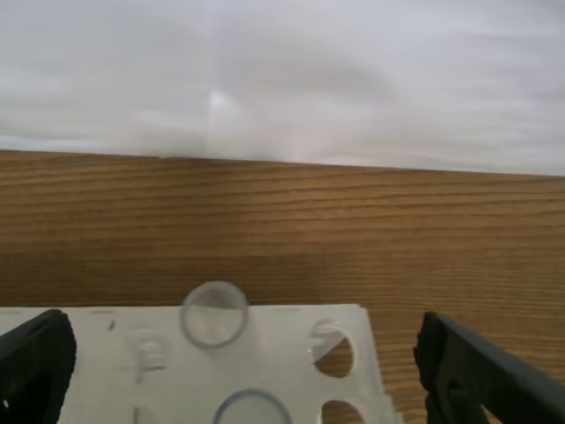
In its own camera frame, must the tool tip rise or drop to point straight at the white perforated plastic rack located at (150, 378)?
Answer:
Down.
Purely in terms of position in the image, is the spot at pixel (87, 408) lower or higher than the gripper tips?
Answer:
Lower.
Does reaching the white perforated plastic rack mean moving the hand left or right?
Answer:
Left.
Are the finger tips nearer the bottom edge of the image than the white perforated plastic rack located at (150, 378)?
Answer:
No.
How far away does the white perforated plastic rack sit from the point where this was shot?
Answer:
0.121 m.
